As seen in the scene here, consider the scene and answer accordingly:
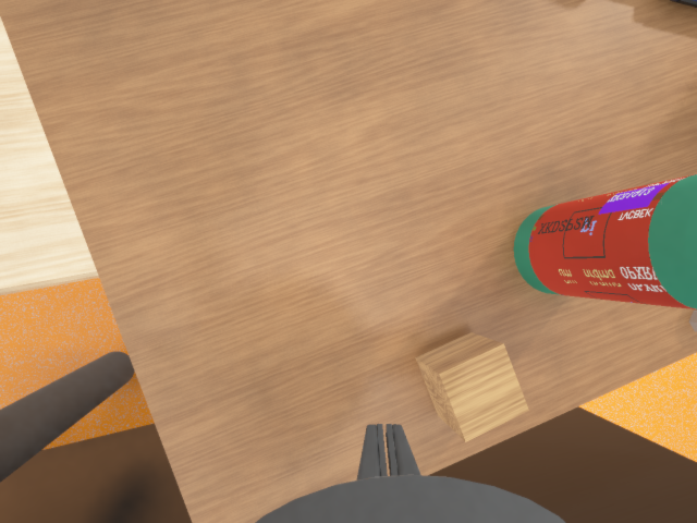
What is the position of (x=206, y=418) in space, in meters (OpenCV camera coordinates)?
(-0.072, 0.079, 0.215)

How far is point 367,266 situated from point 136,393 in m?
1.078

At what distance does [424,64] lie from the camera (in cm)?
23.6

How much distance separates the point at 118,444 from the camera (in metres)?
0.997

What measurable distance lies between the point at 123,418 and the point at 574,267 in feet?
3.893

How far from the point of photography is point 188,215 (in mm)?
215

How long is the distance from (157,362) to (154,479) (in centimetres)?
70.9

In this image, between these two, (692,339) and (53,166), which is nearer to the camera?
(53,166)

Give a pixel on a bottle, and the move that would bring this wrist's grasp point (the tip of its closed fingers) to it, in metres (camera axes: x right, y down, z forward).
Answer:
(616, 245), offset (0.095, -0.060, 0.033)

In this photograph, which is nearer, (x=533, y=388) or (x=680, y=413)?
(x=533, y=388)

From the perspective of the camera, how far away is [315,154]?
22.5 cm

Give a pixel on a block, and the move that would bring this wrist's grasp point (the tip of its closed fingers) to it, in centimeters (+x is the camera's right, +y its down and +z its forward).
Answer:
(472, 385), offset (4.7, 0.5, 6.6)

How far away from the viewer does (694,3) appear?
25.5 cm

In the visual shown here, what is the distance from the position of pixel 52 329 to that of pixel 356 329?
3.679 feet

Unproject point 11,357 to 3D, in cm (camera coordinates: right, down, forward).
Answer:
(-82.5, 23.6, 104.6)

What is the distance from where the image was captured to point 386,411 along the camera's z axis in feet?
0.757

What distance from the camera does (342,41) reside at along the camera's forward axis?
0.749ft

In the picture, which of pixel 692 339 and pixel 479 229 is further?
pixel 692 339

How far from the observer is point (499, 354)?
0.204m
